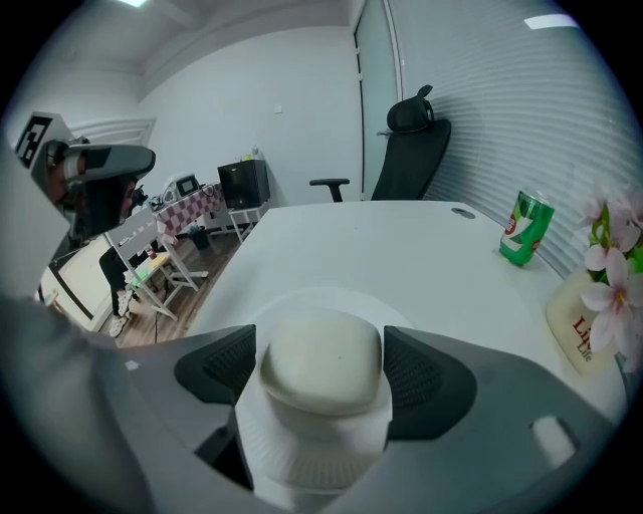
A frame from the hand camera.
What distance is pixel (331, 168) from the camera at? Answer in cm. Answer: 167.9
I'd like to know which is nearer the camera: pixel (224, 280) or pixel (238, 238). Answer: pixel (224, 280)
How far from the camera would you say pixel (236, 289) is? Answer in cm. Answer: 16.8
